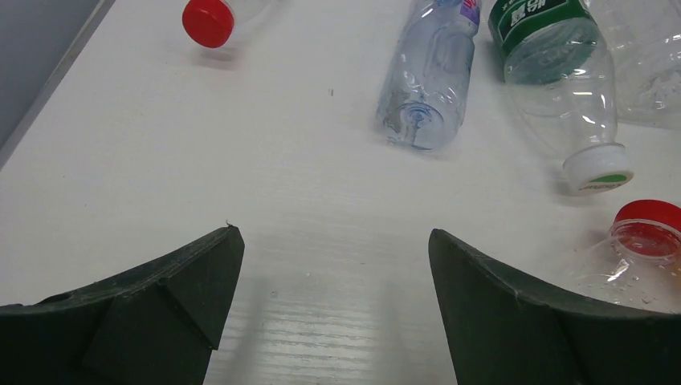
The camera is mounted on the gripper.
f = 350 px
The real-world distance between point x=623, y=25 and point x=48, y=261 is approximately 503 millimetres.
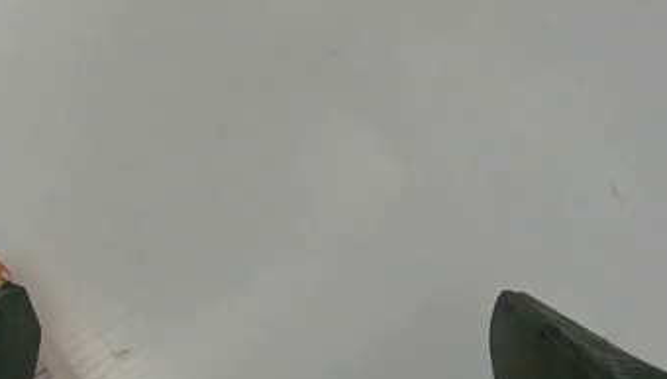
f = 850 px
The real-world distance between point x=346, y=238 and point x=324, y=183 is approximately 33 millimetres.
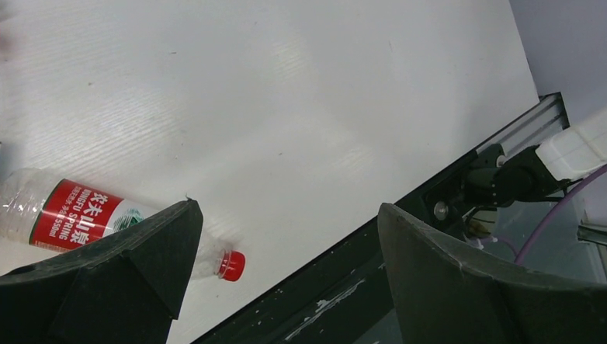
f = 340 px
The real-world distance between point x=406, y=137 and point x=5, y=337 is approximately 506 millimetres.
